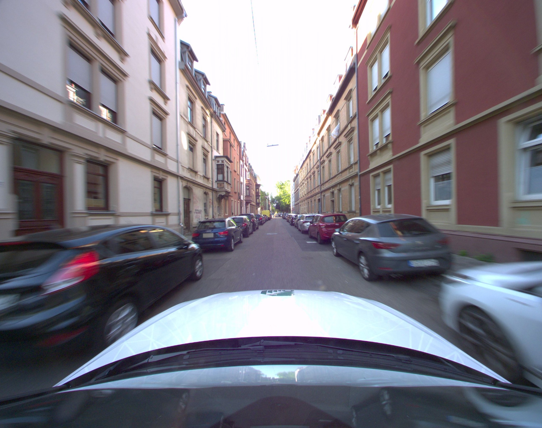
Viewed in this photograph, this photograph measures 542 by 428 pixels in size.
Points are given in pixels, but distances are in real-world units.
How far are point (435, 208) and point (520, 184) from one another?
2.48 metres

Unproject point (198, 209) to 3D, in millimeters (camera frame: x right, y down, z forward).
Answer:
(-6127, -276, 16313)

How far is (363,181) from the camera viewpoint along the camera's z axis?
13.4m

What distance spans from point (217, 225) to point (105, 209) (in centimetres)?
409

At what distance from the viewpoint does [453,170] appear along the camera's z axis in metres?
6.61

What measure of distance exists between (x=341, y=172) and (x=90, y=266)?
18045 millimetres

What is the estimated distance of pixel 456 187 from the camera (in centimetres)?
651

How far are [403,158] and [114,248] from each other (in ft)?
35.1

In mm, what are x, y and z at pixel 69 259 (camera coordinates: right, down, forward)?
(-2045, 455, 2019)

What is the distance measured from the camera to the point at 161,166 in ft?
35.4

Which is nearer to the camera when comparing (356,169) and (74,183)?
(74,183)

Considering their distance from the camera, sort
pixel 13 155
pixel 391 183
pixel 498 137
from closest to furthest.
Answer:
pixel 13 155 < pixel 498 137 < pixel 391 183

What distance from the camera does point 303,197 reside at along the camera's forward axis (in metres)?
43.5

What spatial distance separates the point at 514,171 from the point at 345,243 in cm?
451

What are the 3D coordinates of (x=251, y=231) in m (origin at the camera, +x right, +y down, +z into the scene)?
(-1.77, 1.39, 15.37)

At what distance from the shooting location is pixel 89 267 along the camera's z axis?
7.18 ft

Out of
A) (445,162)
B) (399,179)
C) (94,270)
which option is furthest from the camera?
(399,179)

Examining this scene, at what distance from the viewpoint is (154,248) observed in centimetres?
331

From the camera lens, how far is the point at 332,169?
2057 cm

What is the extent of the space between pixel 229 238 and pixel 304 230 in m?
8.03

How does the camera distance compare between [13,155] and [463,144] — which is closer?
[13,155]

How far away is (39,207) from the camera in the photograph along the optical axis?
5508 mm

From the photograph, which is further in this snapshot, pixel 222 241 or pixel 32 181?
pixel 222 241
